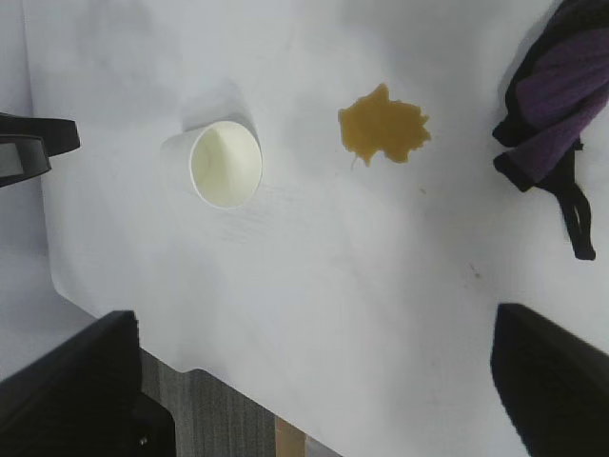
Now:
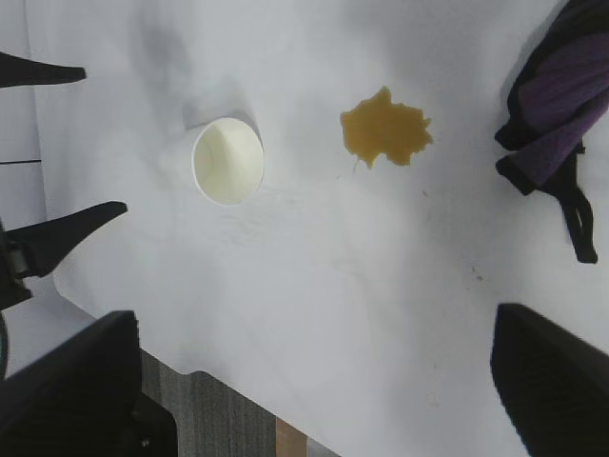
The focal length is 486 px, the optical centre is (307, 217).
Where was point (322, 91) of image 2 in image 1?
[319, 89]
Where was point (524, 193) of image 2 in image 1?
[522, 190]
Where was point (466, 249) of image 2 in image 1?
[464, 247]
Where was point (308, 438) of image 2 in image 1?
[307, 436]
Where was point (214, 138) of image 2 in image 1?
[212, 141]
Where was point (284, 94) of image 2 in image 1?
[281, 92]
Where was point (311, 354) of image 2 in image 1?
[309, 353]
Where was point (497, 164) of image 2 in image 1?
[494, 161]
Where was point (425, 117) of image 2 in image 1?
[423, 114]
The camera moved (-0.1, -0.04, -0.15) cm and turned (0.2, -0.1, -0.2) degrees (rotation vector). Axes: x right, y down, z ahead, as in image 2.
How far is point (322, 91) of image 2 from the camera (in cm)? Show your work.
Same point in image 1: (319, 89)
Lens distortion: small
With the camera's turn undone = (319, 89) rotated by (-0.2, 0.1, 0.2) degrees = (320, 91)
Shift in x = 320 - 322 = -2 px, too small to triangulate
Depth ≈ 36.3 cm
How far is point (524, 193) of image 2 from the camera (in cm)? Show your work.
Same point in image 1: (522, 190)
Lens distortion: small
With the camera's turn undone = (522, 190) rotated by (-0.2, 0.1, 0.2) degrees = (523, 192)
Shift in x = 523 - 524 = -1 px, too small to triangulate
Depth ≈ 25.0 cm
